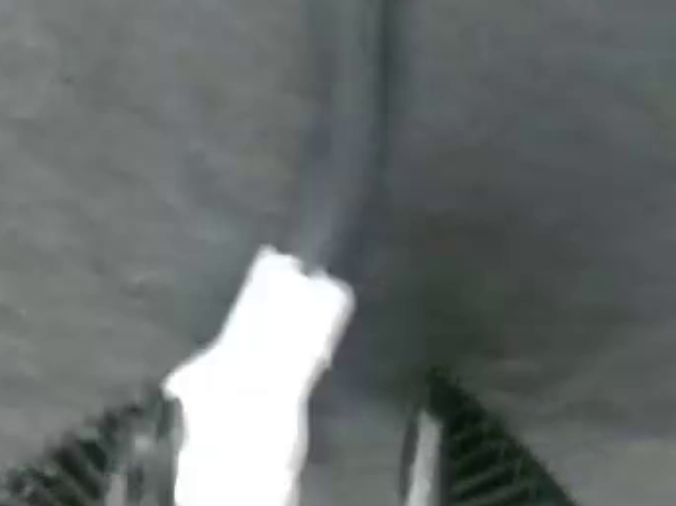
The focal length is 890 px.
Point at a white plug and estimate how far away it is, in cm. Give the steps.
Pixel: (243, 391)
Edges: (166, 387), (305, 427)
Size in pixels = sqrt((305 - 166)^2 + (427 - 387)^2) = 145 px
Physical size: about 1.9 cm
Distance = focal length * physical size / size in pixels = 890 * 1.9 / 145 = 11.7 cm
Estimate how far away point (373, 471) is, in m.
0.133
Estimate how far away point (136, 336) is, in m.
0.118
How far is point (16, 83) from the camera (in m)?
0.094
